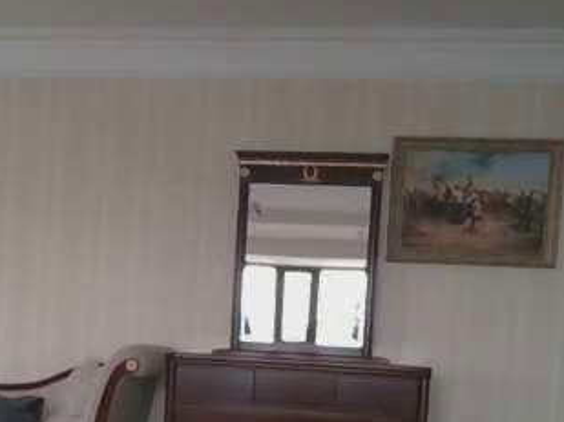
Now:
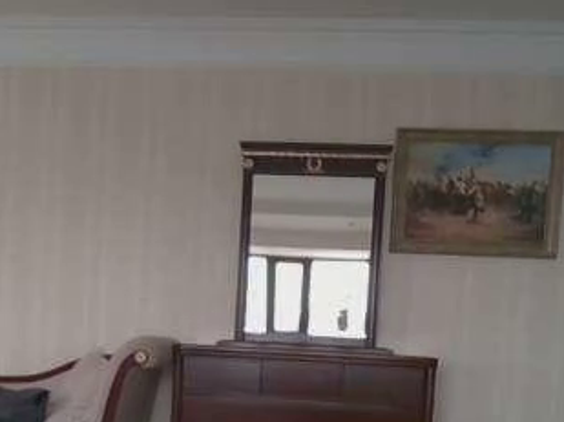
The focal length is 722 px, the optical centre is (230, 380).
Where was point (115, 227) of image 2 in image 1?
[113, 236]
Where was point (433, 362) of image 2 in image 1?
[427, 372]
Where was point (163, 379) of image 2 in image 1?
[158, 387]
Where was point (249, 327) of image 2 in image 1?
[247, 337]
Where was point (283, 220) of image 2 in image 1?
[284, 229]
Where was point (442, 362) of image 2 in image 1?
[437, 372]
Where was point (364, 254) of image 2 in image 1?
[360, 263]
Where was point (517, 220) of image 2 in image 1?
[515, 228]
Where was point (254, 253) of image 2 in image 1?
[251, 261]
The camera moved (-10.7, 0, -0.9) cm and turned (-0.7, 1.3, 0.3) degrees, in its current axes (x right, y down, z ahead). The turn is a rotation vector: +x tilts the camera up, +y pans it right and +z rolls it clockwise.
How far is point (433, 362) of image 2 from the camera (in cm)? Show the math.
In image 1: (427, 372)
Lens distortion: small
Without the rotation = (427, 372) rotated by (0.7, -1.3, -0.3) degrees = (409, 362)
Disparity in x = 409 − 433 = -24 px
Pixels from centre = 409 − 230 = 179 px
Depth = (focal length × move right − pixels from centre × move ahead) ÷ disparity = (722 × (-10.7) − 179 × (-0.9)) ÷ (-24) = (-7725.4 − (-161.1)) ÷ (-24) = -7564.3 ÷ (-24) = 315.2 cm
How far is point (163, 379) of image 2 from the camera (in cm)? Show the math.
In image 1: (158, 387)
Lens distortion: small
Without the rotation = (158, 387) rotated by (0.7, -1.3, -0.3) degrees = (141, 379)
Disparity in x = 141 − 163 = -22 px
Pixels from centre = 141 − 230 = -89 px
Depth = (focal length × move right − pixels from centre × move ahead) ÷ disparity = (722 × (-10.7) − (-89) × (-0.9)) ÷ (-22) = (-7725.4 − 80.1) ÷ (-22) = -7805.5 ÷ (-22) = 354.8 cm
